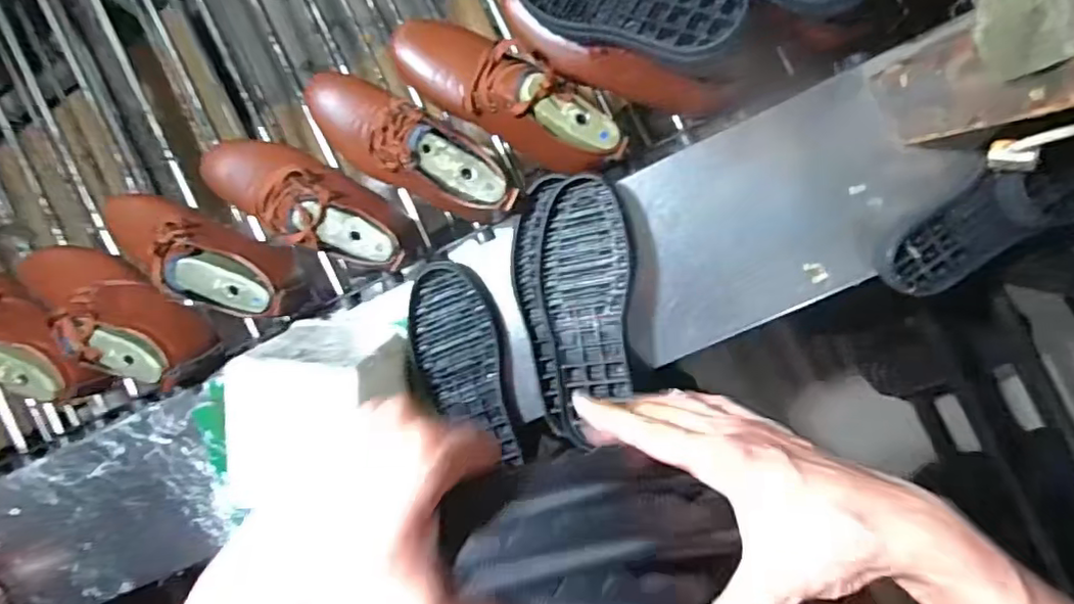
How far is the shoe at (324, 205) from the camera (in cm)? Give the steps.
Edges: (209, 147), (412, 257)
Actual size across the line of sight ≈ 26.1 cm
Size in pixels = √((412 − 209)² + (257 − 147)²) = 231 px
Focal length ≈ 600 px
Distance = focal length × actual size ÷ size in pixels = 600 × 26.1 ÷ 231 = 67.8 cm
